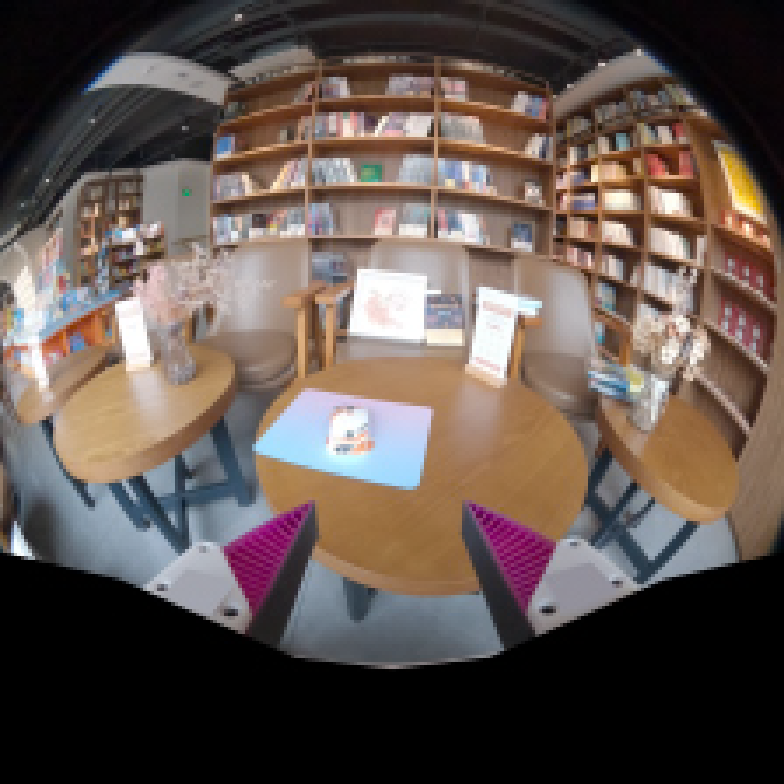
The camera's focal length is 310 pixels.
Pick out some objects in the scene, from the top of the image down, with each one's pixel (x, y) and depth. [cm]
- dark book: [519, 232]; 187.0 cm
- brown leather chair: [446, 267]; 121.0 cm
- white framed picture: [386, 306]; 118.7 cm
- dark book: [442, 313]; 117.7 cm
- white sign stand: [495, 313]; 63.9 cm
- brown leather chair: [267, 327]; 126.1 cm
- brown leather chair: [558, 351]; 120.8 cm
- glass vase: [176, 358]; 57.2 cm
- blue pink mouse pad: [404, 432]; 51.2 cm
- round wooden side table: [509, 449]; 48.6 cm

